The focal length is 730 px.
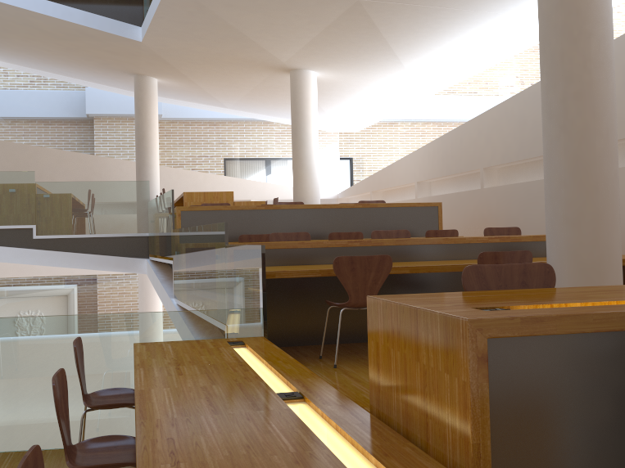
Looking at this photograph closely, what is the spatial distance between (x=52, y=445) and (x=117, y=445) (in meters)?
1.51

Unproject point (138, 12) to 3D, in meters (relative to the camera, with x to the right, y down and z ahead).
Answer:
(-2.62, -3.34, 10.76)

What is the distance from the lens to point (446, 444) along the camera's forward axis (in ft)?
6.20

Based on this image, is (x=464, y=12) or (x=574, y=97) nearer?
(x=574, y=97)

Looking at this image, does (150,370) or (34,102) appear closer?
(150,370)

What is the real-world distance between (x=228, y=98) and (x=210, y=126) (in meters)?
1.38

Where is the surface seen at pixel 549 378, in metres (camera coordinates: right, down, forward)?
(0.58, 0.35, 1.82)

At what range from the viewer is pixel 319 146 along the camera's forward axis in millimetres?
16007

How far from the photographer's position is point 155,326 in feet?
13.9

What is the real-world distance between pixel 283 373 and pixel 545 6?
114 inches

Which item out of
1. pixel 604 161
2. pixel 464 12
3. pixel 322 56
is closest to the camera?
pixel 604 161

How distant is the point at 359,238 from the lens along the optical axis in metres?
7.87

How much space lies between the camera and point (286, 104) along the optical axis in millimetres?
14156

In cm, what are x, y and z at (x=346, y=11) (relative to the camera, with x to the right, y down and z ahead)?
(38, -255, 832)

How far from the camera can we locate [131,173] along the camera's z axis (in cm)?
1477

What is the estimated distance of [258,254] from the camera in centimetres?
442

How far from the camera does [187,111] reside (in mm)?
15301

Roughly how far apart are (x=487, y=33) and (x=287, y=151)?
7.42 meters

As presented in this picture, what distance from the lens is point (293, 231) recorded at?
331 inches

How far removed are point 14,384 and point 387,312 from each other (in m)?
2.72

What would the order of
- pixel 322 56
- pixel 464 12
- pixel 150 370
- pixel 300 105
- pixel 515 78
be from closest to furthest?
pixel 150 370, pixel 464 12, pixel 515 78, pixel 322 56, pixel 300 105

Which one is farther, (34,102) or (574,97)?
(34,102)

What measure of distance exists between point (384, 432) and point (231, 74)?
10546 millimetres
